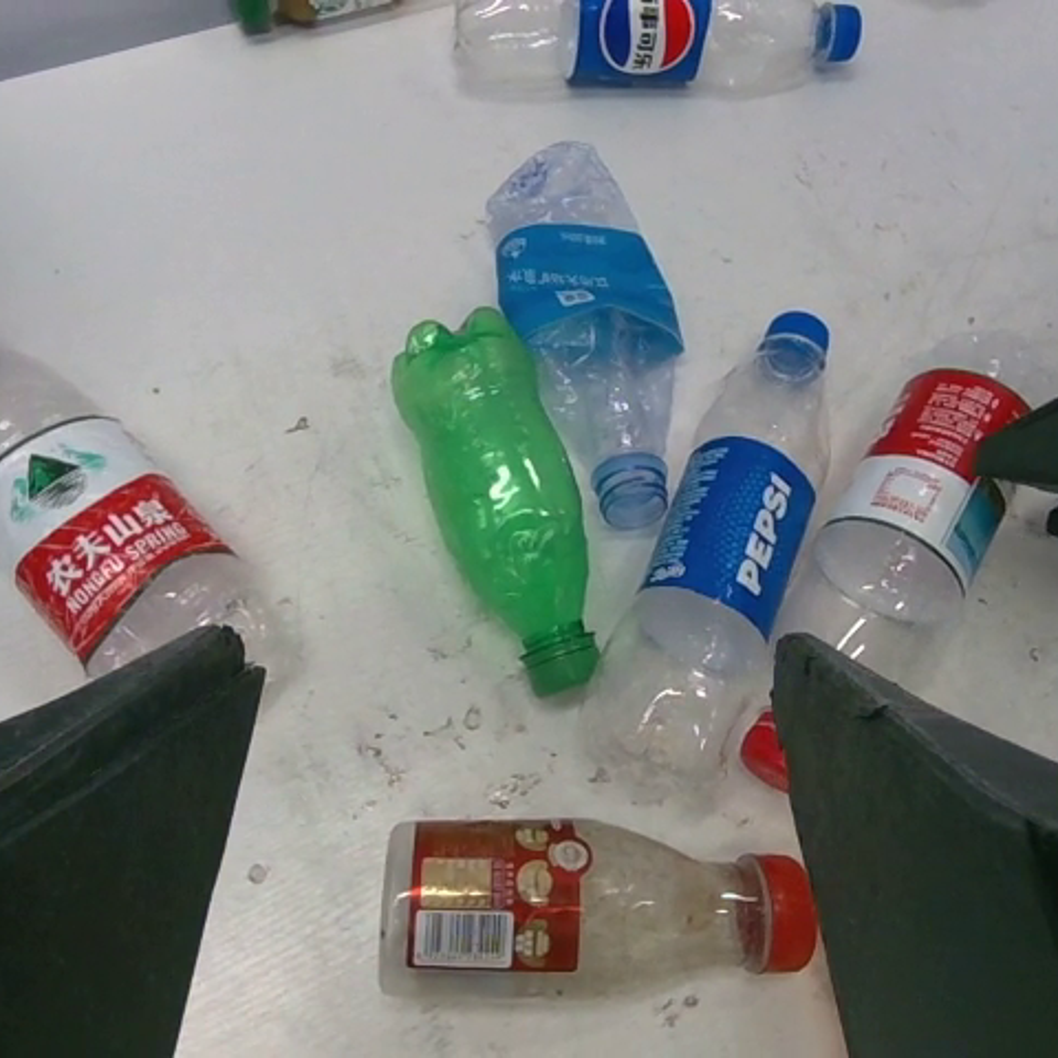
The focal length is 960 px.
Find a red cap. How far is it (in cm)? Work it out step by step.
Location: (781, 920)
Edges: (782, 855), (789, 969)
Apparent size = sqrt((789 - 782)**2 + (969 - 855)**2) = 114 px
Real size ~ 3.8 cm
Distance = focal length * real size / apparent size = 960 * 3.8 / 114 = 32.0 cm
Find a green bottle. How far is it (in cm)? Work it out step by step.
Location: (463, 380)
Edges: (446, 328), (572, 686)
Apparent size = sqrt((572 - 446)**2 + (686 - 328)**2) = 380 px
Real size ~ 15.4 cm
Distance = focal length * real size / apparent size = 960 * 15.4 / 380 = 38.9 cm
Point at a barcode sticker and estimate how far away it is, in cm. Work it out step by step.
Location: (463, 937)
Edges: (415, 940), (512, 940)
Apparent size = 512 - 415 = 97 px
Real size ~ 3.1 cm
Distance = focal length * real size / apparent size = 960 * 3.1 / 97 = 30.7 cm
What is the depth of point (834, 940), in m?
0.118
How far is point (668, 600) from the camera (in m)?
0.356
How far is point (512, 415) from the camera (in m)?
0.388
